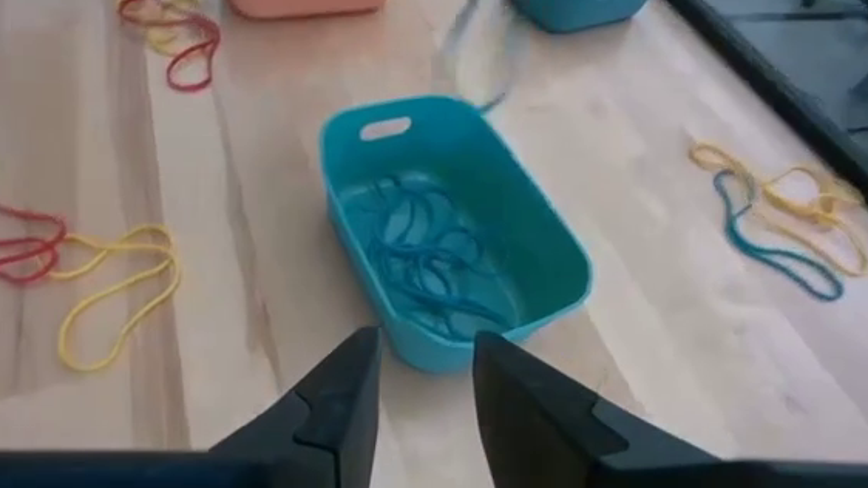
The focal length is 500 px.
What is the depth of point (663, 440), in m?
0.06
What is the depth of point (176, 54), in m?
0.38
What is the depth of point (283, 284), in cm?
28.5
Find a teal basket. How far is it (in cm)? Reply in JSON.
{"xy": [420, 141], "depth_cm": 32.1}
